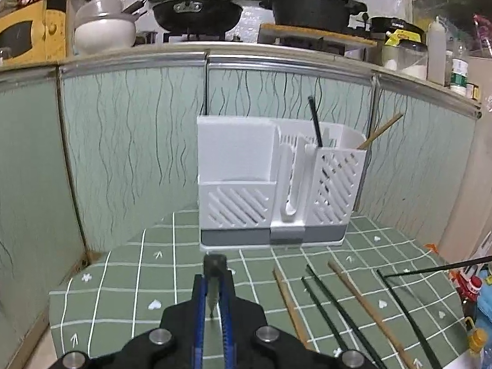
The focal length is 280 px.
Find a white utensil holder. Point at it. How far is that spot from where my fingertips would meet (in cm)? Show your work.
Where the fingertips would meet: at (209, 288), depth ≈ 13.1 cm
White utensil holder: at (268, 188), depth ≈ 36.2 cm
Ahead = object depth - fingertip depth = 36.2 - 13.1 = 23.1 cm
Right of the fingertips ≈ 7.9 cm
Down from the fingertips ≈ -7.3 cm
Total distance = √(ahead² + right² + down²) = √(23.1² + 7.9² + (-7.3)²) = 25.5 cm
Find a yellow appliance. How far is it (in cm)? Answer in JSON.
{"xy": [37, 32], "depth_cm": 71.1}
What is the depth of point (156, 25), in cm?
94.7
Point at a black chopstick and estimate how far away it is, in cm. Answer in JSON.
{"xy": [425, 345], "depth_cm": 23.6}
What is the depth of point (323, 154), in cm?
33.9
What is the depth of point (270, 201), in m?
0.372
